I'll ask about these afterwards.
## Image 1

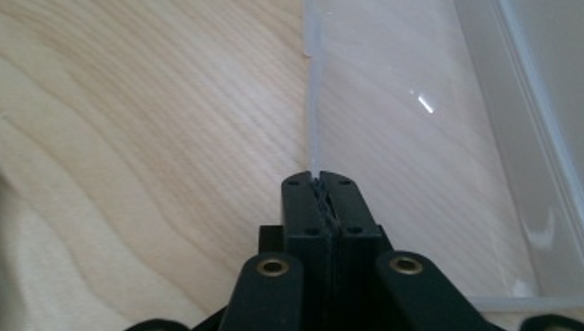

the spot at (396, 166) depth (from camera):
13 cm
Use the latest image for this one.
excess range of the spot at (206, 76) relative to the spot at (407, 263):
7 cm
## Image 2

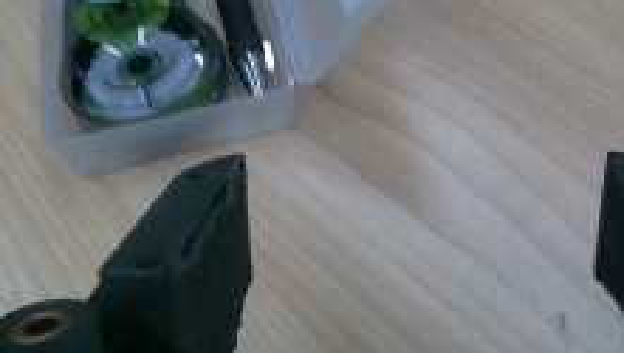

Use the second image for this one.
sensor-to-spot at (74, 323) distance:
7 cm
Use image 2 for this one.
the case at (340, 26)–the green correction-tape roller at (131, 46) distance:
7 cm
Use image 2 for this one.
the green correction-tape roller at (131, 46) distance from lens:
20 cm
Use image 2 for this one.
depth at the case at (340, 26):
17 cm
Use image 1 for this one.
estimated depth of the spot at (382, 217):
12 cm
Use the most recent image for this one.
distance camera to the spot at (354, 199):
18 cm
